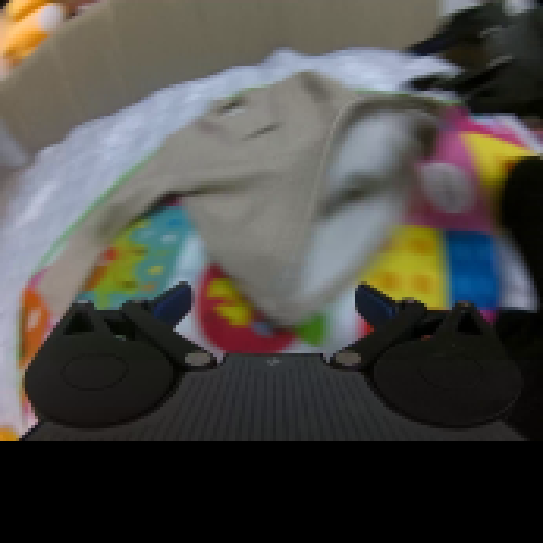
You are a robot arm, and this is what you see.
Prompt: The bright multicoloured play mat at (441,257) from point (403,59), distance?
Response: 62.2 centimeters.

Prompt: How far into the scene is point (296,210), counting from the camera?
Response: 26.2 centimeters.

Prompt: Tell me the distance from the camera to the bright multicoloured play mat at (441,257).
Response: 22.9 centimeters.

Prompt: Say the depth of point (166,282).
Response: 25.6 centimeters.

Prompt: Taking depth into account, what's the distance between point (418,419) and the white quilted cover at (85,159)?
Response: 63.7 centimeters.

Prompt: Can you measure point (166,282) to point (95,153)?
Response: 39.8 centimeters.

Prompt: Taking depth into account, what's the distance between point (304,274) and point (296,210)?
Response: 6.8 centimeters.

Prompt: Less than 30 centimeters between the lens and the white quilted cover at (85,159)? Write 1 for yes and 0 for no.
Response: 0

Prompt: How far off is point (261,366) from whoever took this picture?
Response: 5.8 centimeters.

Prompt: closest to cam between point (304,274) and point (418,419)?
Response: Point (418,419).

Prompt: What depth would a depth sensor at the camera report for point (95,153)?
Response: 44.4 centimeters.

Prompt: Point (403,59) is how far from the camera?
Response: 54.1 centimeters.

